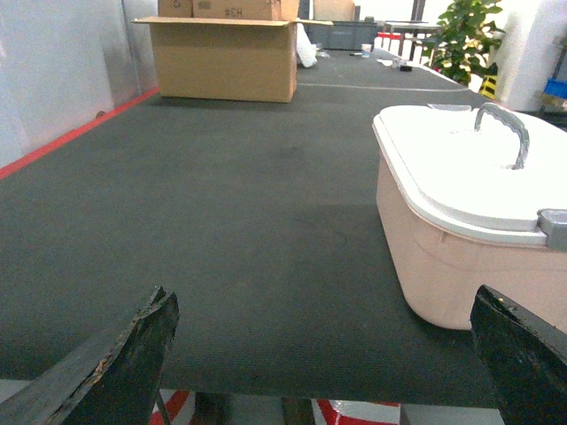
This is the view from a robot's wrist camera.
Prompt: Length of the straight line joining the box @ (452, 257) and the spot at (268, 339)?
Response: 19.5 cm

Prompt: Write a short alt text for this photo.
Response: A pale pink container with a white lid sits on a dark tabletop, with cardboard boxes in the background.

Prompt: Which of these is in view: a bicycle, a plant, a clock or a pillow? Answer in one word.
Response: Plant

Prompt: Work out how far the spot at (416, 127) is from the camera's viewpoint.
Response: 45.4 cm

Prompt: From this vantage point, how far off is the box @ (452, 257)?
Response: 30.0 cm

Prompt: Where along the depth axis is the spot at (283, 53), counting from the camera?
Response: 114.5 cm

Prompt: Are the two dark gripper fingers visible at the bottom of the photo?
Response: Yes, one dark finger reaches in from each of the lower corners.

